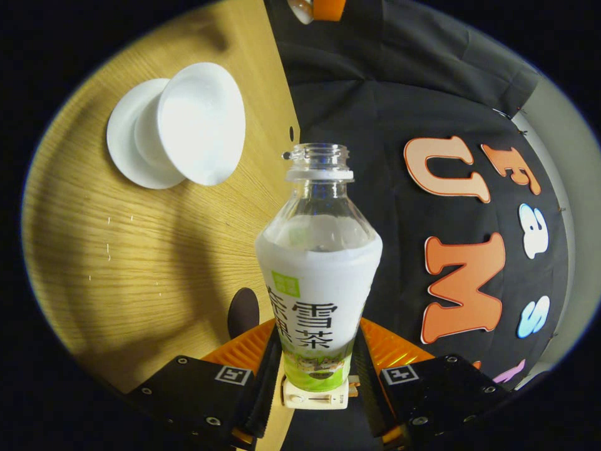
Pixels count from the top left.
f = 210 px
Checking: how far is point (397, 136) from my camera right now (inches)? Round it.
22
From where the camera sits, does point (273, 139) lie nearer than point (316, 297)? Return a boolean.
False
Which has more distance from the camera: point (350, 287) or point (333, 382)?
point (333, 382)
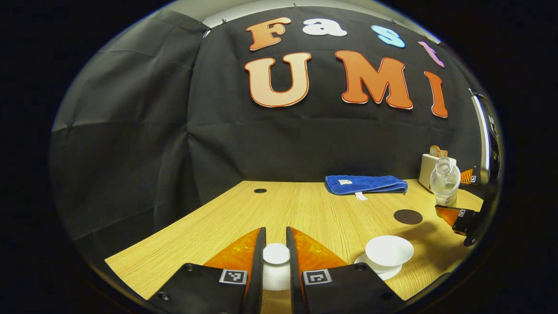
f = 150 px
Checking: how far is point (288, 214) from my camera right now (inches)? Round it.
16
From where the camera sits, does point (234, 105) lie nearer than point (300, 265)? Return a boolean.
False
